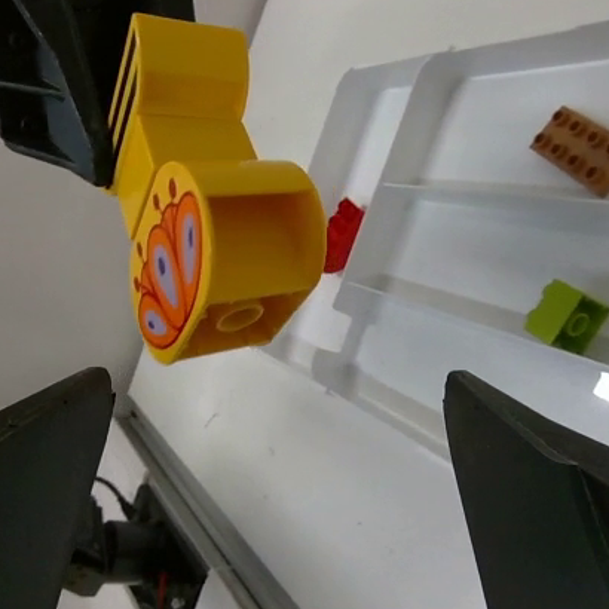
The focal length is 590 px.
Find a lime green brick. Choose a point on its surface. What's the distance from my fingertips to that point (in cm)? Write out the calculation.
Where the fingertips would meet: at (275, 381), depth: about 14.9 cm
Lime green brick: at (568, 318), depth: about 29.9 cm
Ahead = object depth - fingertip depth = 29.9 - 14.9 = 15.0 cm
Right of the fingertips: about 14.5 cm
Down from the fingertips: about -1.3 cm
Straight-line distance = sqrt(ahead^2 + right^2 + down^2) = sqrt(15.0^2 + 14.5^2 + (-1.3)^2) = 20.9 cm
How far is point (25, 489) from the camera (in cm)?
10.4
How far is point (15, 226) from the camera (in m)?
0.754
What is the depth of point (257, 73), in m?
0.796
